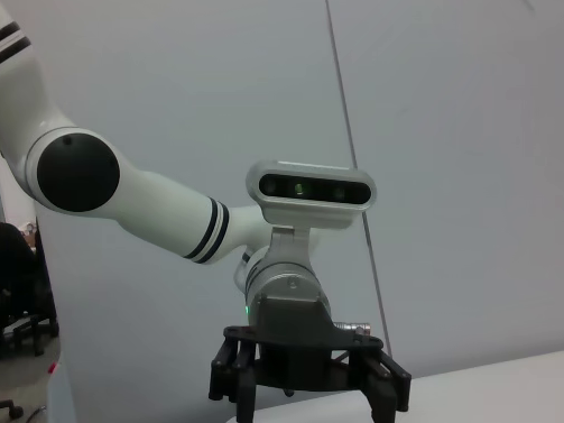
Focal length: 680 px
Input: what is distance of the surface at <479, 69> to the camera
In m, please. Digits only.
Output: 0.829
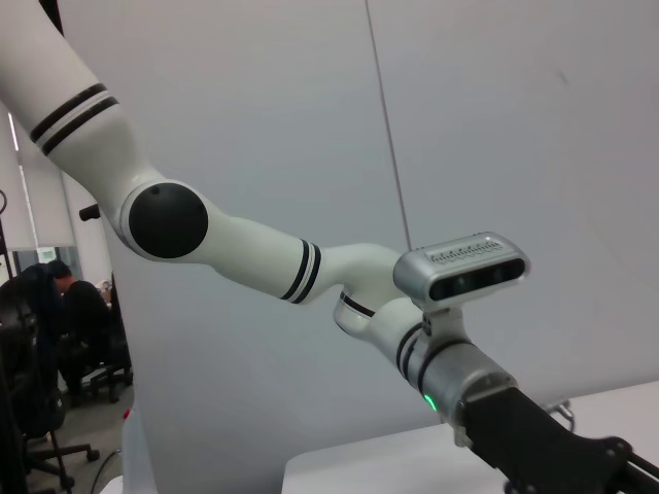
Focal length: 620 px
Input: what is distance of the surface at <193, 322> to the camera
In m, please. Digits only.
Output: 0.814
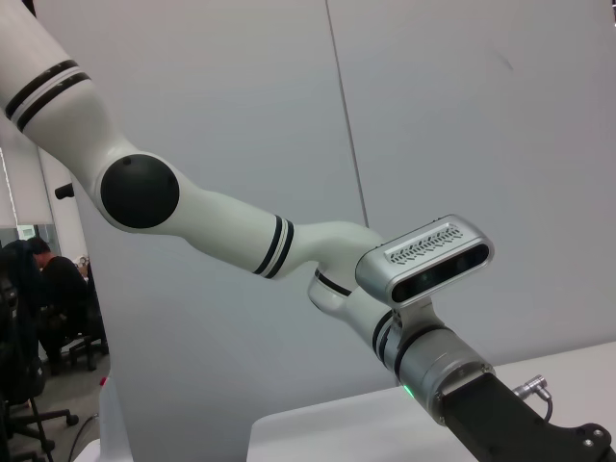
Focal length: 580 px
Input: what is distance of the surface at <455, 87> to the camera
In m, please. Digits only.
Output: 0.832
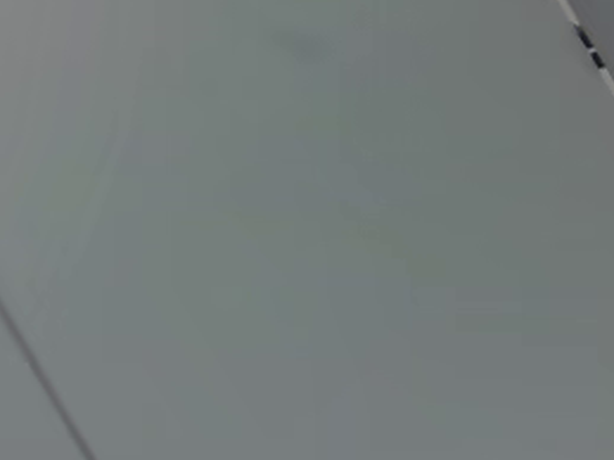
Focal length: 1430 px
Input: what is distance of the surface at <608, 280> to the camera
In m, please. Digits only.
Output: 0.921
